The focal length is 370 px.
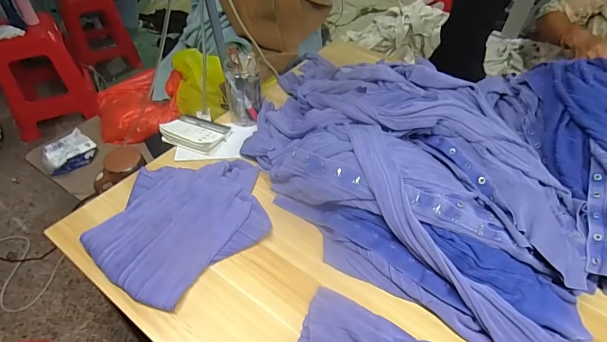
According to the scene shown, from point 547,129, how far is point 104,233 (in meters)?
0.868

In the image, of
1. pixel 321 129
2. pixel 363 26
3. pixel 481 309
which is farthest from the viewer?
pixel 363 26

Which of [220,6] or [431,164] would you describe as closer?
[431,164]

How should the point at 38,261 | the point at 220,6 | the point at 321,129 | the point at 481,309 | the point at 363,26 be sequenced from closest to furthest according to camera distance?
1. the point at 481,309
2. the point at 321,129
3. the point at 220,6
4. the point at 38,261
5. the point at 363,26

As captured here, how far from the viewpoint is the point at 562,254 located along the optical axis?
570mm

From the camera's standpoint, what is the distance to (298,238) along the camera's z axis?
0.692 meters

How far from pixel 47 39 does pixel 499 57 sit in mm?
2514

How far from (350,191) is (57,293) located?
1.271m

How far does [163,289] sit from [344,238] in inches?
12.14

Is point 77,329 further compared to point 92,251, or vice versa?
point 77,329

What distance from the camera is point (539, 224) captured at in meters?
0.593

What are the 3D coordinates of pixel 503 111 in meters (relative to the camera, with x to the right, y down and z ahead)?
(0.486, -0.144, 0.891)

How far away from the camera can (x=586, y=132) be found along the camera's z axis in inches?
26.73

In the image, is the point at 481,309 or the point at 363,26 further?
the point at 363,26

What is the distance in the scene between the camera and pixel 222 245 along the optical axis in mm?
654

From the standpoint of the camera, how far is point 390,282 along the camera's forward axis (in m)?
0.595

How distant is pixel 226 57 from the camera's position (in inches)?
32.47

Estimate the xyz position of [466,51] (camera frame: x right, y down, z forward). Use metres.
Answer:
(0.678, -0.500, 1.530)

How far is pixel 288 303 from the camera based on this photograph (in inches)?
23.20

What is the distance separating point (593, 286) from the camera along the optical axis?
0.592 m

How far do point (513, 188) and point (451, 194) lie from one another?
11.5 cm

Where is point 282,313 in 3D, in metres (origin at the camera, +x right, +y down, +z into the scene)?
(-0.033, 0.225, 0.579)

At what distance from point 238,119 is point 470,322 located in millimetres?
652
